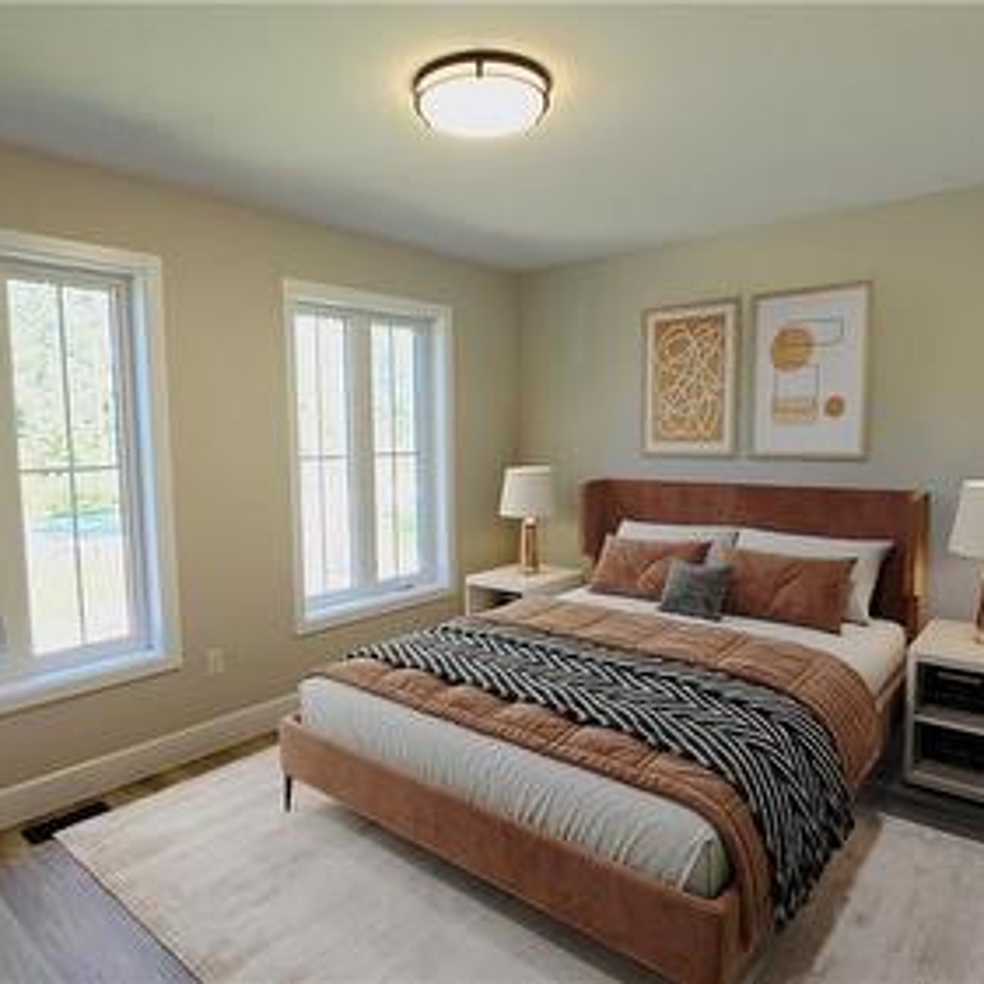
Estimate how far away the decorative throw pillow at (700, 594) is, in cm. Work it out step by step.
Opposite edges: (662, 591), (729, 591)
True size ≈ 31.0 cm
Apparent size = 729 - 662 = 67 px
Focal length ≈ 700 px
Depth = focal length × true size / apparent size = 700 × 31.0 / 67 = 323.9 cm
